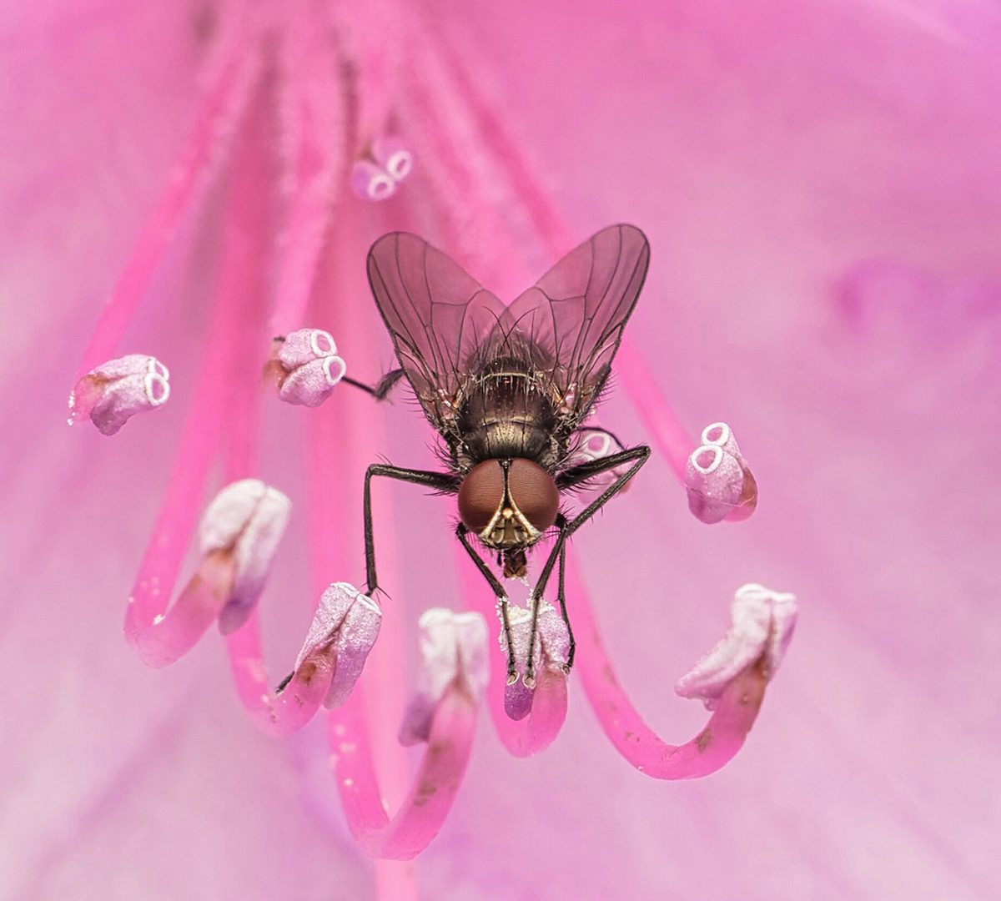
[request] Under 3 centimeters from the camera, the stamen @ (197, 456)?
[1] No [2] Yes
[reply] 1
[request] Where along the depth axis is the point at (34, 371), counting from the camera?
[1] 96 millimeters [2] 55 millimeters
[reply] 2
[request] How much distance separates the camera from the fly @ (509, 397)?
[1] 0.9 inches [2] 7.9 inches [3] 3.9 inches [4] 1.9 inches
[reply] 4
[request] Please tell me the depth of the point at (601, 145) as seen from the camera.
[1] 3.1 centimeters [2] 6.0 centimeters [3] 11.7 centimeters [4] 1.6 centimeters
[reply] 2
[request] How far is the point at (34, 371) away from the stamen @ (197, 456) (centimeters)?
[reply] 0.6 centimeters.
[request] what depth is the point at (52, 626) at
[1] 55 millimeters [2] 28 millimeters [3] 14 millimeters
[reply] 1
